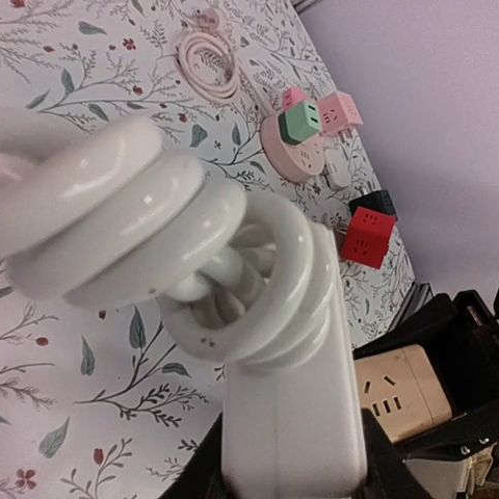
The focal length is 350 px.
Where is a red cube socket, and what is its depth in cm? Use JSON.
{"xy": [370, 229], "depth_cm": 47.1}
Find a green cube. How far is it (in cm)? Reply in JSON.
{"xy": [298, 122], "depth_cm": 39.3}
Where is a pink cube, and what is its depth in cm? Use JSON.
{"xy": [337, 108], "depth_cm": 53.3}
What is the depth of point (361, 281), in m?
0.533
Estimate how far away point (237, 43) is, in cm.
45.2
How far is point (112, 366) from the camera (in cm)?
21.5
